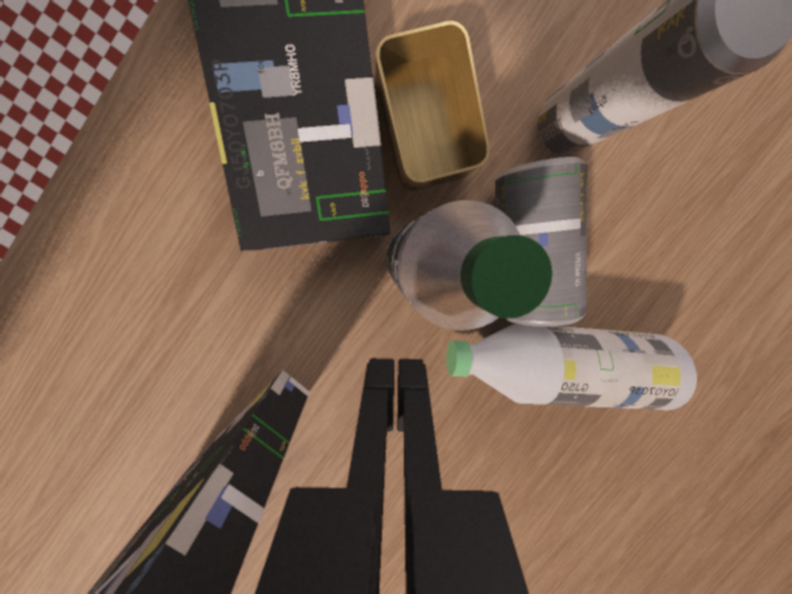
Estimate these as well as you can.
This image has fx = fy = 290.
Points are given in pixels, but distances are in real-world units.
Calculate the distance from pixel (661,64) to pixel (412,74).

16.5 cm.

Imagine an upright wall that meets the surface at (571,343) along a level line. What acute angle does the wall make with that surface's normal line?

52 degrees.

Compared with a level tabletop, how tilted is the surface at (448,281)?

58 degrees.

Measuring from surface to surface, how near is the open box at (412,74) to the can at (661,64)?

6.1 cm.

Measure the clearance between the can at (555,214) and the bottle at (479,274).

2.6 cm.

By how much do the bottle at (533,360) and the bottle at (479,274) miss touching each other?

3.7 cm.

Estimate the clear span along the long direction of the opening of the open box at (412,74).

9.6 cm.

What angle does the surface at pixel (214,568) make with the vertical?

0 degrees.

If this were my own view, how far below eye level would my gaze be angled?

79 degrees.

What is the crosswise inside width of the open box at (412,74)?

6.4 cm.

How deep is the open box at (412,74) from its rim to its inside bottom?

3.4 cm.

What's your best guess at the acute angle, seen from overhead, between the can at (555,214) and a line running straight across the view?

84 degrees.

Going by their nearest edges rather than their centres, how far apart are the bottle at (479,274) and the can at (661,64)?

11.1 cm.

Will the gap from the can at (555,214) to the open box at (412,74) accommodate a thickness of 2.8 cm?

Nope.

